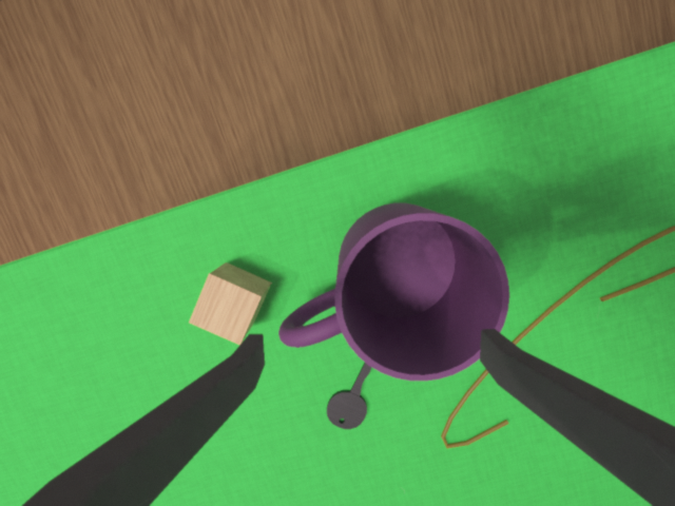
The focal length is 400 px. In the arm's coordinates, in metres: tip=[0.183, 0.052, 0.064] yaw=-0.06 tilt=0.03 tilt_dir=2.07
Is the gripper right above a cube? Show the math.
Cube: at (230, 303)
Where the gripper would land: (360, 273)
Error right in the picture ≈ -0.076 m
Error up in the picture ≈ -0.009 m
Picture right, in the arm's axes = (cos(yaw), sin(yaw)) = (cos(-0.06), sin(-0.06)) = (0.998, -0.060)
Picture up, in the arm's axes = (-sin(yaw), cos(yaw)) = (0.060, 0.998)
Move = error right * picture right + error up * picture up = -0.076 * (0.998, -0.060) + (-0.009) * (0.060, 0.998) = (-0.076, -0.004) m
New position = tip + move = (0.183, 0.052) + (-0.076, -0.004) = (0.107, 0.048) m
Length of the move = sqrt((-0.076)^2 + (-0.004)^2) = 0.076 m
Lined up (within 0.02 m)? 0.076 >= 0.02, so no
